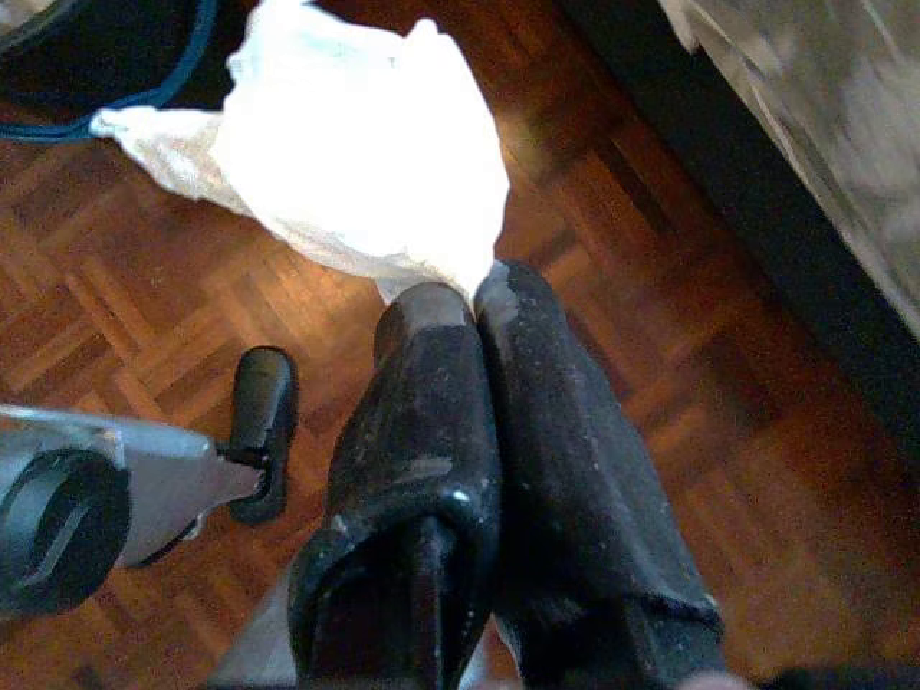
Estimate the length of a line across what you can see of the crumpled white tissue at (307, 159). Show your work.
Actual span ≈ 4.1 cm
Opposite edges: (271, 234), (371, 28)
Span in the image = √((371 − 271)² + (234 − 28)²) = 229 px
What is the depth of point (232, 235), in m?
0.655
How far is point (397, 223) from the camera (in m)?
0.091
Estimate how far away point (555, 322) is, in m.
0.077
